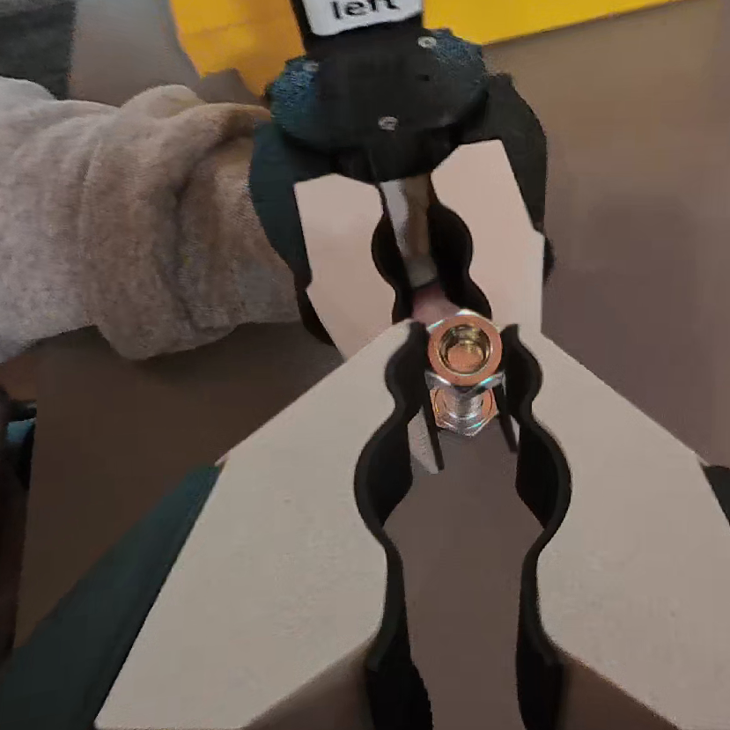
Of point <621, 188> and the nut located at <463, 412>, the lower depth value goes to the nut located at <463, 412>.
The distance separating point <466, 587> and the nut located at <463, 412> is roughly 13 cm.
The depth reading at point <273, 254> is 30 cm.
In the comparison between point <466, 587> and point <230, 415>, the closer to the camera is point <466, 587>.
